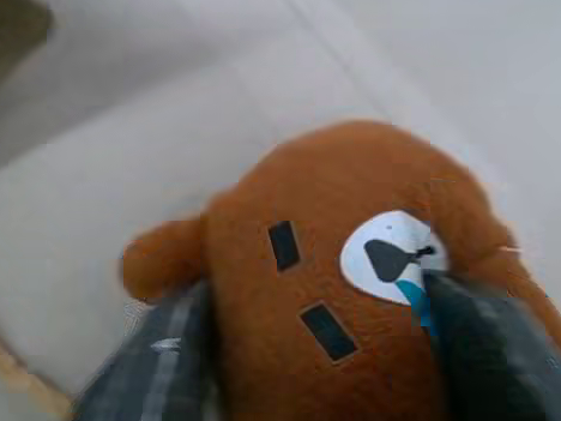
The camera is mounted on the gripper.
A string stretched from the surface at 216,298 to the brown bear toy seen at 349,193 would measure 3.4 cm.
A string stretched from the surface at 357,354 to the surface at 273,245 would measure 2.6 cm.
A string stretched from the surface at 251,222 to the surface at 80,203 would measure 5.9 cm.
